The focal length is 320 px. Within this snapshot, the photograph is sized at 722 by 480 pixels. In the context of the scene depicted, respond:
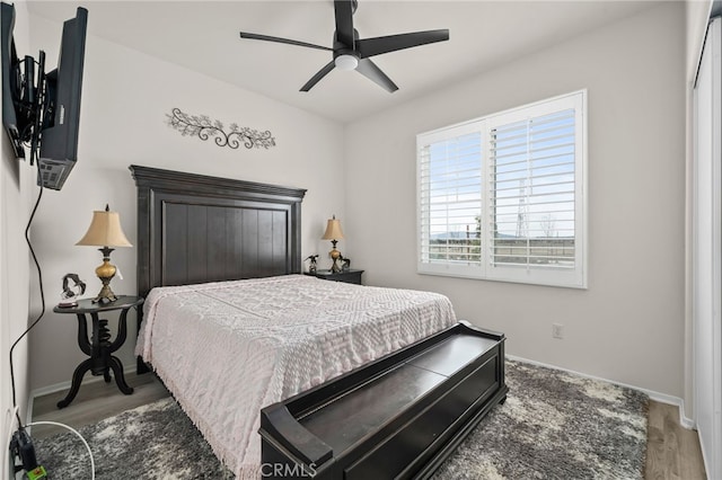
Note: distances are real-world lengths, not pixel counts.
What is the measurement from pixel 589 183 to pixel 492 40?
145 centimetres

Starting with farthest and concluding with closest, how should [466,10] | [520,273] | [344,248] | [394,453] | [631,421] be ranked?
1. [344,248]
2. [520,273]
3. [466,10]
4. [631,421]
5. [394,453]

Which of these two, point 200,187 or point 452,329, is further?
point 200,187

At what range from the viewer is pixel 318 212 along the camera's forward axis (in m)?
4.40

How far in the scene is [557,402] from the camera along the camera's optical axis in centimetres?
224

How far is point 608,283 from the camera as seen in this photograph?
254cm

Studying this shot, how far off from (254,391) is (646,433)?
2259 millimetres

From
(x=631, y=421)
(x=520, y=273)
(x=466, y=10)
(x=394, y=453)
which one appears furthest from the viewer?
(x=520, y=273)

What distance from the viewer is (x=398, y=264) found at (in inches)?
159

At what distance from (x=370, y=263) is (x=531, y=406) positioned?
2.56m

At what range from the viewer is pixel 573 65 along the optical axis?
2.71m

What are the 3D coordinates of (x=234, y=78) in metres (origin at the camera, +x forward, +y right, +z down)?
(3.38, -1.34, -1.70)

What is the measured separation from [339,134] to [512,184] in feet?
8.64

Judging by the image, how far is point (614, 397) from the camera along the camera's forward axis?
7.57 feet

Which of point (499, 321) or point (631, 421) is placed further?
point (499, 321)

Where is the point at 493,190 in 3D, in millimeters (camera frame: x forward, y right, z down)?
(3160, 1303, -482)

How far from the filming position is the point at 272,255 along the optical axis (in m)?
3.74

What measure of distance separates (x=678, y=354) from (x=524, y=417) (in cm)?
127

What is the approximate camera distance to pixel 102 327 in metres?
2.37

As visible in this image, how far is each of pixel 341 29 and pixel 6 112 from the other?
1.71 meters

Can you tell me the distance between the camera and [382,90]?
3684 mm

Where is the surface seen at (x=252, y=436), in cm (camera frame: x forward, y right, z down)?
(127, -43, 78)

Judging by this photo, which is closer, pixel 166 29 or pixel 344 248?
pixel 166 29
